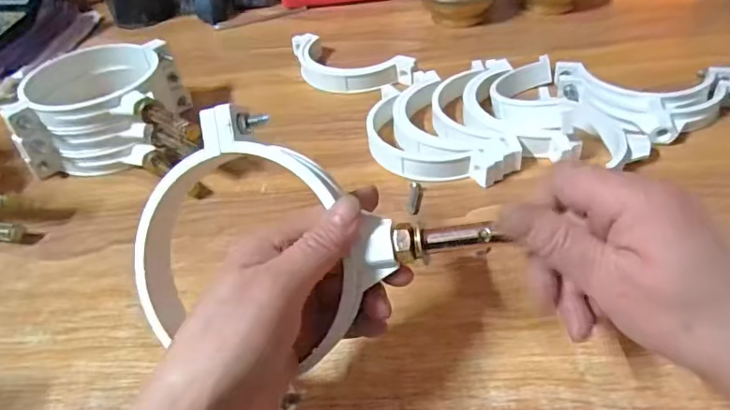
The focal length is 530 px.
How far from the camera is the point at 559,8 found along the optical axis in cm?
64.7

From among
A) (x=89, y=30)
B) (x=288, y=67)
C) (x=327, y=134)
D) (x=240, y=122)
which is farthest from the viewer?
(x=89, y=30)

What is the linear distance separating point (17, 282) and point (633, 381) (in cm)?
39.9

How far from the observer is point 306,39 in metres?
0.586

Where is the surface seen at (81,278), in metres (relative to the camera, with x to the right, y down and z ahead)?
(-0.197, 0.051, 0.374)

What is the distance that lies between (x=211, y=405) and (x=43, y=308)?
22.7 centimetres

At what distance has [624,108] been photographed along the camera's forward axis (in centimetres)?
44.3

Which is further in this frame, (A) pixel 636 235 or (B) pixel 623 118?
(B) pixel 623 118

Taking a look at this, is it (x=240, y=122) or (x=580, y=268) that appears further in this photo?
(x=240, y=122)

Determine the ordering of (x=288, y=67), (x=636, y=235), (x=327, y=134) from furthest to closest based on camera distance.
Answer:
1. (x=288, y=67)
2. (x=327, y=134)
3. (x=636, y=235)

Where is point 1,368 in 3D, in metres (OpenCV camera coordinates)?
(-0.214, 0.096, 0.320)

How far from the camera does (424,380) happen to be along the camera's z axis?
0.291m

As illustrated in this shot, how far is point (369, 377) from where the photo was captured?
0.969 ft

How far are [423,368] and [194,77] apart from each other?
429mm

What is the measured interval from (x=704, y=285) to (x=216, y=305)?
6.97 inches

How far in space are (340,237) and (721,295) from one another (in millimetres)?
144

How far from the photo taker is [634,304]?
193 millimetres

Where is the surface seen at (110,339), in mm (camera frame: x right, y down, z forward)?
(-158, 83, 335)

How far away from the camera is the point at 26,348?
0.330 meters

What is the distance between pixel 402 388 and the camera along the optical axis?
0.948 feet

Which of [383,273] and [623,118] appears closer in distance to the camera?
[383,273]

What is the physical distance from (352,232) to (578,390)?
152mm

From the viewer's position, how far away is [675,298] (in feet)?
0.608
